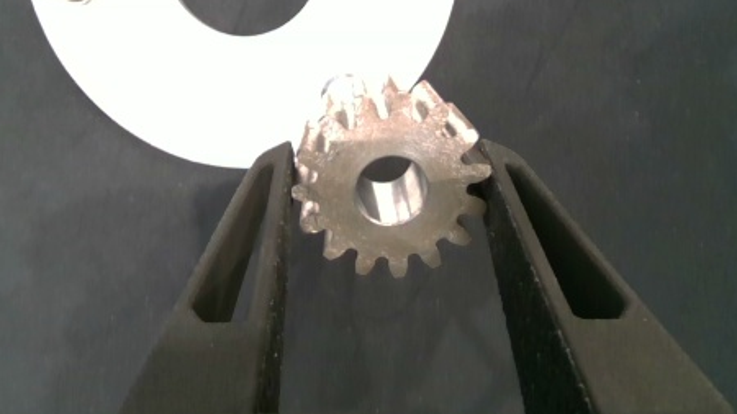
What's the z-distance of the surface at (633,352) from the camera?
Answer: I'd say 7.4 cm.
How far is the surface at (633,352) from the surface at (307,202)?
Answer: My estimate is 6.4 cm.
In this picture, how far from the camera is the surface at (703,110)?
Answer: Approximately 19.1 cm.
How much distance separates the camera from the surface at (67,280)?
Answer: Depth: 19.8 cm.
